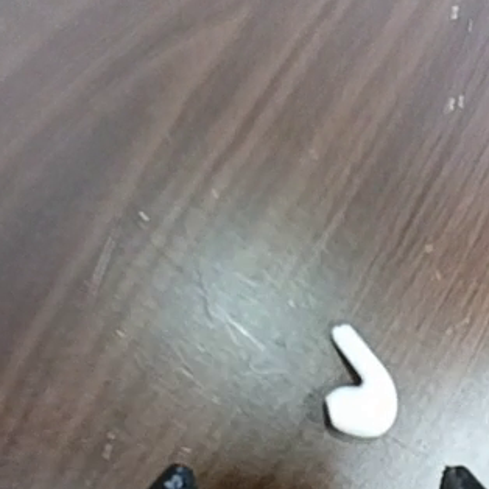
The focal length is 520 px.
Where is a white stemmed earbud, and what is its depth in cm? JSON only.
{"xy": [358, 408], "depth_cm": 13.9}
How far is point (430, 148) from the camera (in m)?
0.174
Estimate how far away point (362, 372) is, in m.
0.143
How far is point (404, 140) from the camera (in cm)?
17.3
